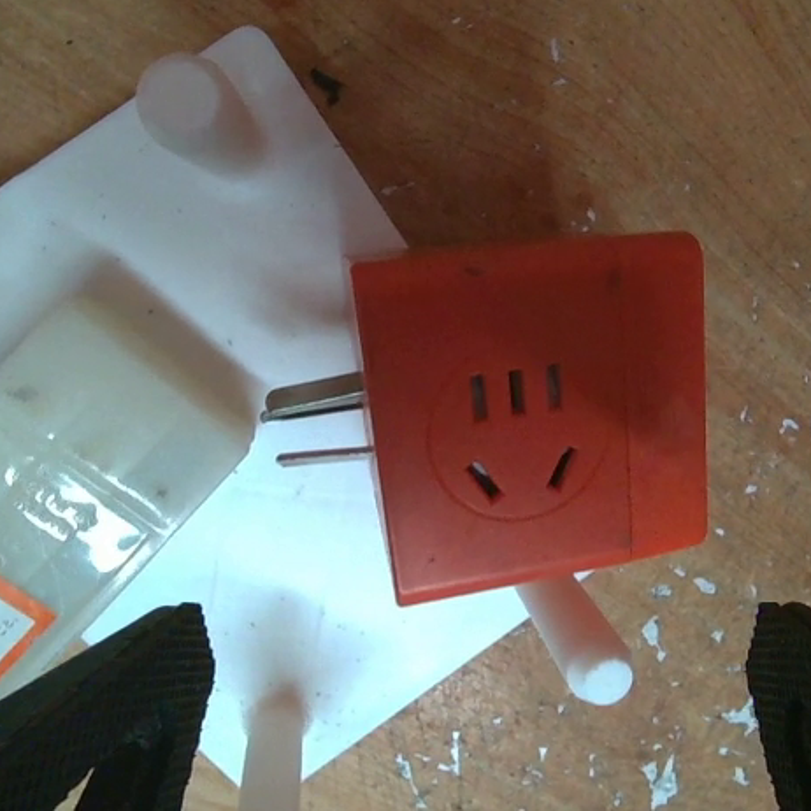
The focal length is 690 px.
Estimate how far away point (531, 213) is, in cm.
18.0
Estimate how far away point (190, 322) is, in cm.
15.5
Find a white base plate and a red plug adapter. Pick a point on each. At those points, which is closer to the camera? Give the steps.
White base plate: pixel (283, 560), depth ≈ 17.4 cm
Red plug adapter: pixel (534, 371), depth ≈ 11.1 cm
Depths: 11.1 < 17.4
Closer to the camera: red plug adapter
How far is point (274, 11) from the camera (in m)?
0.157
